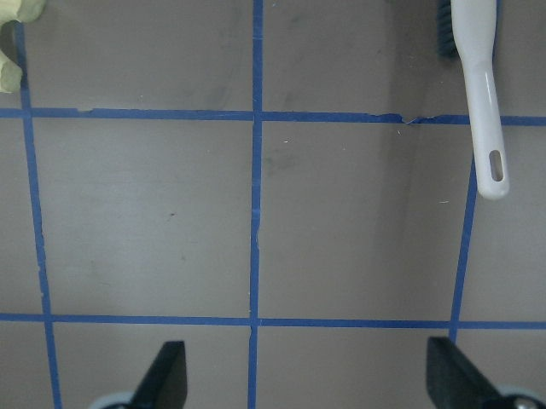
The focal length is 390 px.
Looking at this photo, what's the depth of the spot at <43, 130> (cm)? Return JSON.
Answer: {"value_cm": 42.3}
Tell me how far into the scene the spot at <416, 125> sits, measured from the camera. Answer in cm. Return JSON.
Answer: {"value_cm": 42.1}
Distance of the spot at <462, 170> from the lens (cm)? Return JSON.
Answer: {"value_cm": 43.1}
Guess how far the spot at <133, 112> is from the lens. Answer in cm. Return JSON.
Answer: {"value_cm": 41.9}
